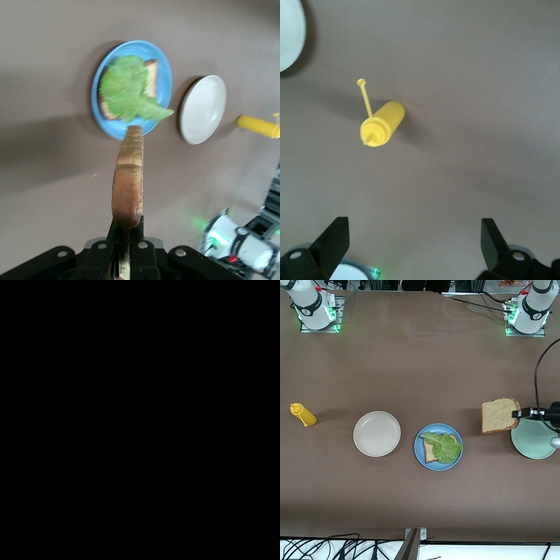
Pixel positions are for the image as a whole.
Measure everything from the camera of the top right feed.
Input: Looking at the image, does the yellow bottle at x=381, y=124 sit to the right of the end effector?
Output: no
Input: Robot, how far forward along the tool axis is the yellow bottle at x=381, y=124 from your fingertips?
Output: ~193 mm
